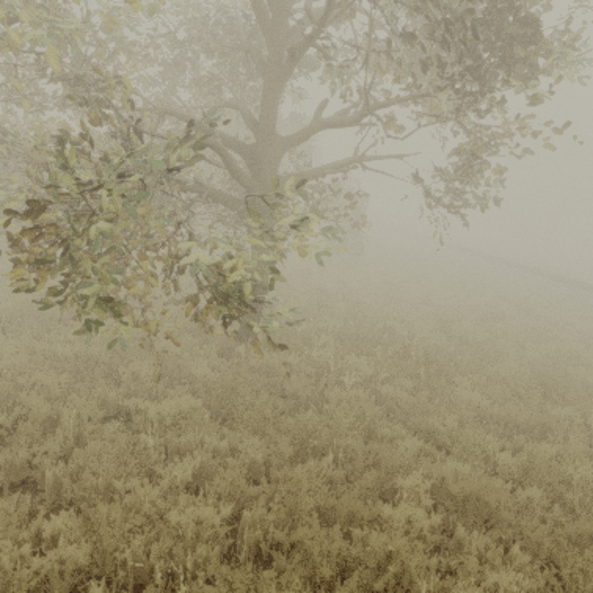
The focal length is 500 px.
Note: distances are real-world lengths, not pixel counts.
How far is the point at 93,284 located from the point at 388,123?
206 inches

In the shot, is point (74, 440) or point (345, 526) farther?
point (74, 440)

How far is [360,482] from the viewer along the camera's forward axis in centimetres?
580

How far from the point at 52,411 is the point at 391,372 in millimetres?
5712

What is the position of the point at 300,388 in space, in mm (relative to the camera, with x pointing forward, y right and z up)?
(8100, 107, -1475)

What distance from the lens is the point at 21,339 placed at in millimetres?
9099

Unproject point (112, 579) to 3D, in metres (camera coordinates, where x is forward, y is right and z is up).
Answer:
(4.49, -1.54, -2.42)

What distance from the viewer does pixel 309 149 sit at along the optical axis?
79.3ft

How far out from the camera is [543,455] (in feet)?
21.7

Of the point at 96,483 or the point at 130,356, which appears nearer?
the point at 96,483

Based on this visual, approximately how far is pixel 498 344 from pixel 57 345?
30.7 ft

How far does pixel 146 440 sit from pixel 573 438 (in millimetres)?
6484

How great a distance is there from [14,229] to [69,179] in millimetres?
4310

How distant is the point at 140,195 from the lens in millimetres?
3842

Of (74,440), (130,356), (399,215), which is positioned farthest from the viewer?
(399,215)

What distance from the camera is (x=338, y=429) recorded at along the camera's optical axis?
23.0 ft

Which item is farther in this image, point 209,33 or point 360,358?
point 209,33

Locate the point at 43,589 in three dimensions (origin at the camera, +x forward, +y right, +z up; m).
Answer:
(4.37, -2.04, -2.40)

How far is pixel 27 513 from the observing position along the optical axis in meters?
4.88

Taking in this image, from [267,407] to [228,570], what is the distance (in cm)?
295

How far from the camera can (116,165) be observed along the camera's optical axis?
4.16m

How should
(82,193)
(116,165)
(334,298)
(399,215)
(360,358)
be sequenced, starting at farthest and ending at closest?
(399,215) > (334,298) > (360,358) > (82,193) > (116,165)

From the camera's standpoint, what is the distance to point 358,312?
13042 millimetres
